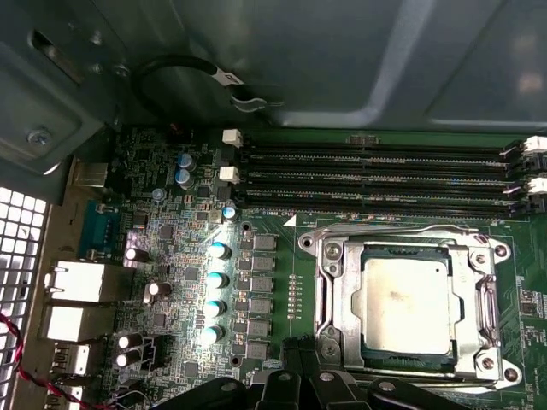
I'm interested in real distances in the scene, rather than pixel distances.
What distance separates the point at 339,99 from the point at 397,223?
2.69 inches

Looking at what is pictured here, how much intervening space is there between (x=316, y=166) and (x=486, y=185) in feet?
0.282

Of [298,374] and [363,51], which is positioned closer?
[298,374]

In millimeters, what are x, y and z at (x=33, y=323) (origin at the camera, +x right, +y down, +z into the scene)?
(-101, 48, 142)

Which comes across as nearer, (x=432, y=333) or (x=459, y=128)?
(x=432, y=333)

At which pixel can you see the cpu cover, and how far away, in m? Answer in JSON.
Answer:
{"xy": [344, 295], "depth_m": 0.160}

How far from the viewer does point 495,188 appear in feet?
0.550

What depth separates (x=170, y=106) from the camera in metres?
0.173

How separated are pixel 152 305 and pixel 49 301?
4.6 cm

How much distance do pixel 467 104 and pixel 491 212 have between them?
54 mm

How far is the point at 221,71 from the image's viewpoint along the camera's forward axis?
0.485 ft

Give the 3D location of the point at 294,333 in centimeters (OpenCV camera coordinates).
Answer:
(1.1, 6.0, 16.3)

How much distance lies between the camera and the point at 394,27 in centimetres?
11.8

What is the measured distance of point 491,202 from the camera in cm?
16.7

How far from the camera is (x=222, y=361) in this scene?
16.4 centimetres

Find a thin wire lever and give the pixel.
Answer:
(402,229)

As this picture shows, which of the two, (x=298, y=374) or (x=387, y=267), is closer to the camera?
(x=298, y=374)

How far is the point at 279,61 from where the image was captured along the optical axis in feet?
0.465

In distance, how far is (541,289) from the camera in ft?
0.522
